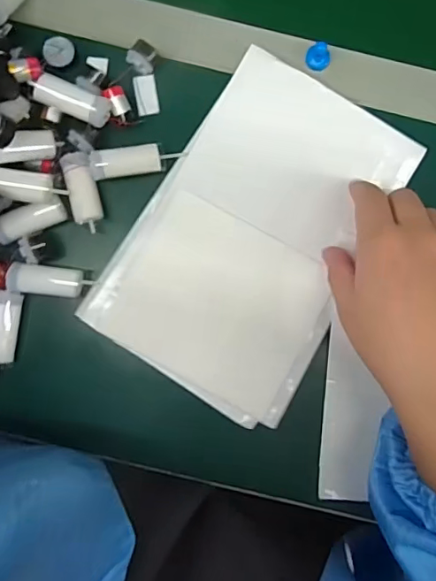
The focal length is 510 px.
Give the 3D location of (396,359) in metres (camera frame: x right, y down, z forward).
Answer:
(0.097, 0.036, 0.272)

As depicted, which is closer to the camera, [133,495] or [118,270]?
[133,495]

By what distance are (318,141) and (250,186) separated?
0.06 meters

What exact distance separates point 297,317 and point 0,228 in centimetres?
21.9

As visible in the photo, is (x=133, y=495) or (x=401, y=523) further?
(x=133, y=495)

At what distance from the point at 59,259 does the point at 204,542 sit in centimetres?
21.0

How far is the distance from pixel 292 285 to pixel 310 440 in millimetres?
112

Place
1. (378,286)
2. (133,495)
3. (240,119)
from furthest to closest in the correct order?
(240,119) > (133,495) > (378,286)

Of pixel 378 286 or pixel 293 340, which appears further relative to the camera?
pixel 293 340

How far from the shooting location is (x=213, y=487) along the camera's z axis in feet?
1.23

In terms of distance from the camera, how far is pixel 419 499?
292 millimetres

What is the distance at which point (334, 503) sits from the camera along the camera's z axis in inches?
14.49

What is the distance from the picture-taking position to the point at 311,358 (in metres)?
0.37

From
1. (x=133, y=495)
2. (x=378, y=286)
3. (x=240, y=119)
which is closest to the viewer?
(x=378, y=286)

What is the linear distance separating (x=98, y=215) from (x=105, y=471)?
172mm

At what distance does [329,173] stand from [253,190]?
0.193ft

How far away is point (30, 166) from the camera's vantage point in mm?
370

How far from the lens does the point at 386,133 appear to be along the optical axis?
357 mm

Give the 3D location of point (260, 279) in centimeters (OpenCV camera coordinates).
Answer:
(3.3, -1.0, 38.3)

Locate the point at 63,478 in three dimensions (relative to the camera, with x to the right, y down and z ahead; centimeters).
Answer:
(-8.5, 10.3, 30.8)

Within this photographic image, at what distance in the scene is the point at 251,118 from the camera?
37.2cm

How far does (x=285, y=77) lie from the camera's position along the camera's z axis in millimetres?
364

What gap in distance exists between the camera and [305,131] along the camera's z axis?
14.59 inches
